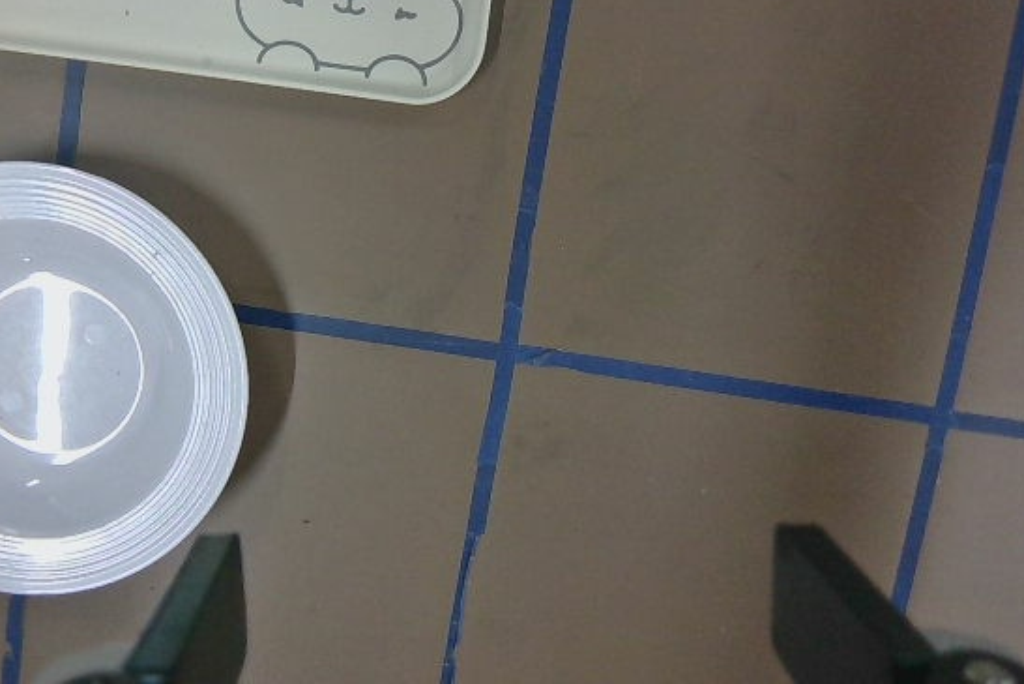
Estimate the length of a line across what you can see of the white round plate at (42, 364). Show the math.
Actual span ≈ 22.4 cm
Opposite edges: (41, 165), (41, 593)
Span in the image = 593 - 165 = 428 px
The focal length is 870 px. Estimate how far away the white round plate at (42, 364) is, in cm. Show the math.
Depth = focal length × actual span / span in the image = 870 × 22.4 / 428 = 45.5 cm
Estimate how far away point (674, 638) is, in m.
0.484
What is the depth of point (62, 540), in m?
0.456
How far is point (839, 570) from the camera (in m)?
0.128
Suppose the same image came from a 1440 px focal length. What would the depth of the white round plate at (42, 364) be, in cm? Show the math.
Depth = focal length × actual span / span in the image = 1440 × 22.4 / 428 = 75.4 cm
